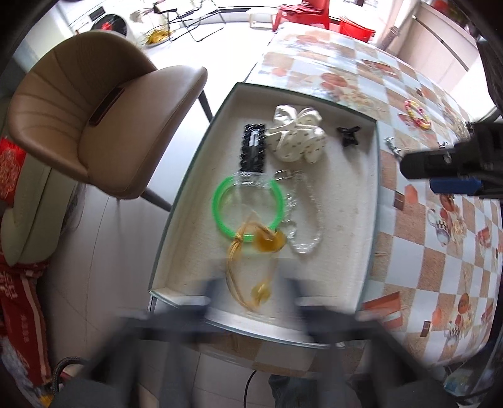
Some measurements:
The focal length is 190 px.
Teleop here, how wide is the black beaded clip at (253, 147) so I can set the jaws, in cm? 3.0 cm
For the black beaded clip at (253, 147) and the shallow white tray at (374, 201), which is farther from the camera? the black beaded clip
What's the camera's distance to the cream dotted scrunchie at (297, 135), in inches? 7.8 in
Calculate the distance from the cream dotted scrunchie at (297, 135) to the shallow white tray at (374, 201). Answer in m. 0.115 m
